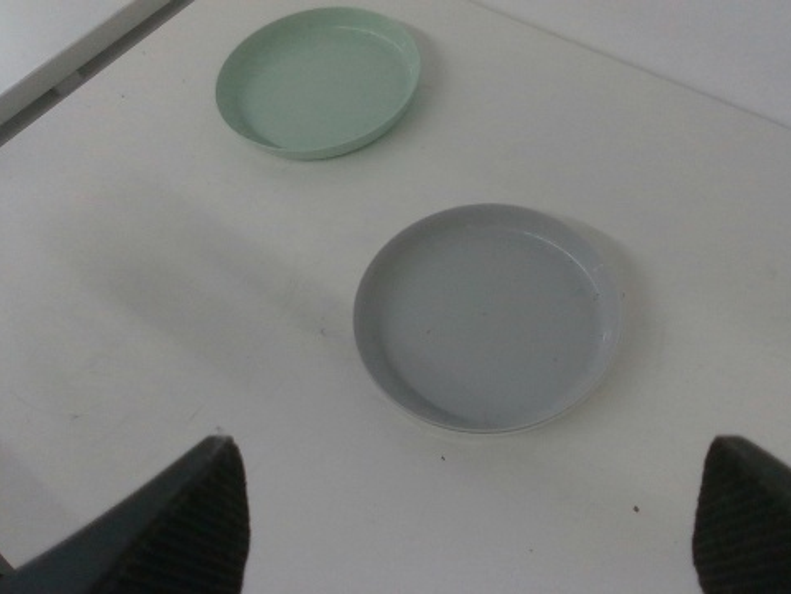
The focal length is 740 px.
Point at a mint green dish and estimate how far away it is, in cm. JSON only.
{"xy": [317, 84], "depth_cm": 68.9}
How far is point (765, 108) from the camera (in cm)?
59.9
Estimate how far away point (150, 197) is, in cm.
63.4
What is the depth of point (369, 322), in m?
0.528
